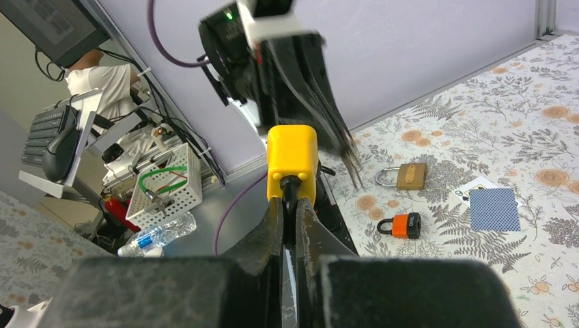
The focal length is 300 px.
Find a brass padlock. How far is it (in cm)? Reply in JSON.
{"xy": [411, 179], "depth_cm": 57.0}
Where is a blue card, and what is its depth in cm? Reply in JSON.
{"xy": [493, 203], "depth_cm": 47.8}
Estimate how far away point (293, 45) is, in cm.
26.8
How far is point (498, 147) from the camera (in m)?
0.559
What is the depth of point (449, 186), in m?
0.540
